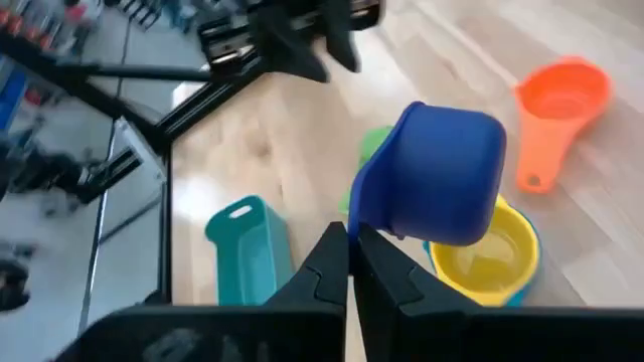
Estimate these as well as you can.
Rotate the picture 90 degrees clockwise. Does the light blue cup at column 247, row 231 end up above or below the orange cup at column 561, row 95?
Above
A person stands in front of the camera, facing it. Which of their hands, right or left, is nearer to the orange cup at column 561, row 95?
Left
